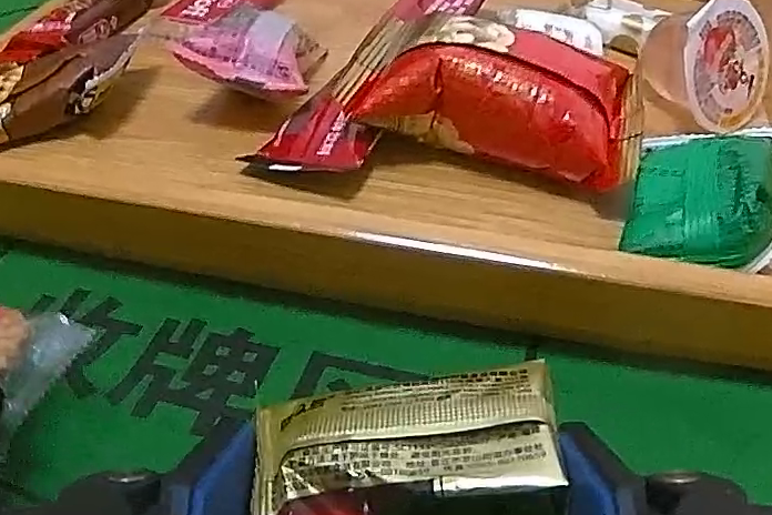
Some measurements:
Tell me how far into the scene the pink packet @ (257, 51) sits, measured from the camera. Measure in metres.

Approximately 0.258 metres.

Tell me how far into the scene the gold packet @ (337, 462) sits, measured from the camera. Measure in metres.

Approximately 0.136 metres.

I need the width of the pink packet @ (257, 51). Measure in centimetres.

About 4.0 centimetres across.

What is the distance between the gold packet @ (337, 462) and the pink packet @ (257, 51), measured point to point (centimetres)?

It comes to 16.0 centimetres.

